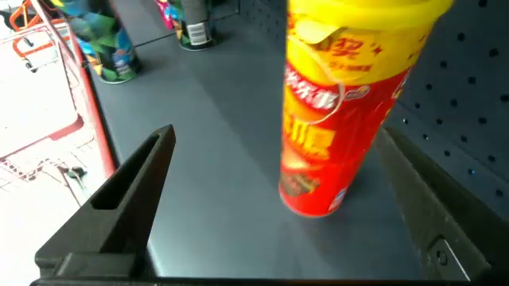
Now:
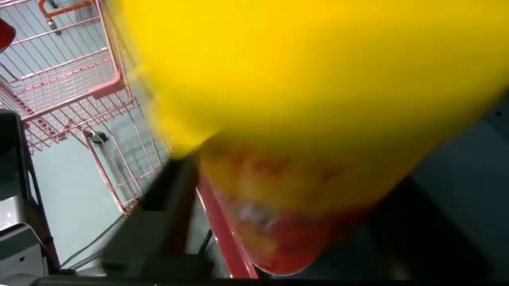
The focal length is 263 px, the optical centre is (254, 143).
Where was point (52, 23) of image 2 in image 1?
[27, 62]
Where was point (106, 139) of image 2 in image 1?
[84, 173]
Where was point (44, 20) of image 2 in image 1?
[20, 58]
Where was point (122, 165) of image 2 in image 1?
hidden
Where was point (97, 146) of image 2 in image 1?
[74, 181]
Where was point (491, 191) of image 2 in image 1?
[384, 210]
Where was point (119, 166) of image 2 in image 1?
hidden
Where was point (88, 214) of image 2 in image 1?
hidden
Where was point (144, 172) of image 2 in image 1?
hidden
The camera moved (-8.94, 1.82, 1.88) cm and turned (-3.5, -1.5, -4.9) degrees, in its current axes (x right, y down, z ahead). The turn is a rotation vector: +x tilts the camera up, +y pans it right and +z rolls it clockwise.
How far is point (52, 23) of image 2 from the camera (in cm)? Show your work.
Match in image 1: (27, 62)
Lens distortion: small
With the camera's turn undone = (27, 62) rotated by (3.5, 1.5, 4.9) degrees = (42, 27)
Parallax in x = 42 - 52 = -10 px
Pixels from centre = 42 - 254 = -212 px
Depth = (focal length × move right - pixels from centre × move ahead) / parallax = (263 × (-8.94) - (-212) × 1.88) / (-10) = (-2351.22 - (-398.56)) / (-10) = -1952.66 / (-10) = 195.3 cm
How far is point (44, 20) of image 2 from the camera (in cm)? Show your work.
Match in image 1: (20, 58)
Lens distortion: small
With the camera's turn undone = (20, 58) rotated by (3.5, 1.5, 4.9) degrees = (35, 22)
Parallax in x = 35 - 44 = -9 px, too small to triangulate
Depth ≈ 198.7 cm
